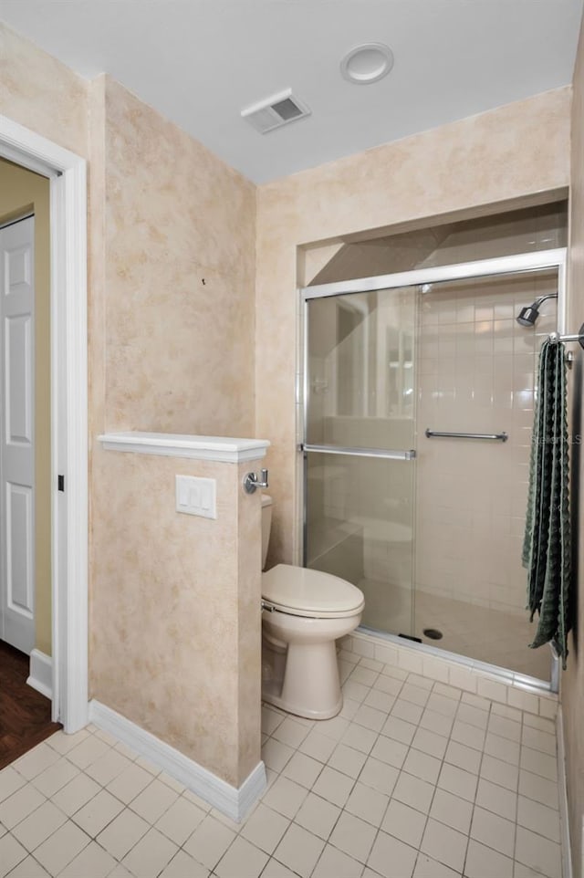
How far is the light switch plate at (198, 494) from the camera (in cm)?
136.7
